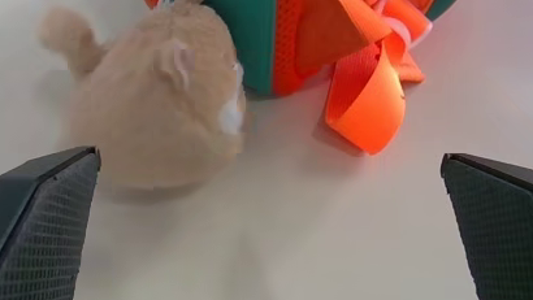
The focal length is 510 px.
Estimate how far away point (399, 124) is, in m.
0.224
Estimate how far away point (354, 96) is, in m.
0.223
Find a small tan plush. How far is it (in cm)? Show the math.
Pixel: (159, 95)
Endpoints: (71, 104), (242, 80)
Apparent span = √((242 - 71)² + (104 - 80)²) = 173 px
Actual span ≈ 6.4 cm
Depth = focal length · actual span / apparent span = 510 · 6.4 / 173 = 18.9 cm
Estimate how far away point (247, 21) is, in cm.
20.9
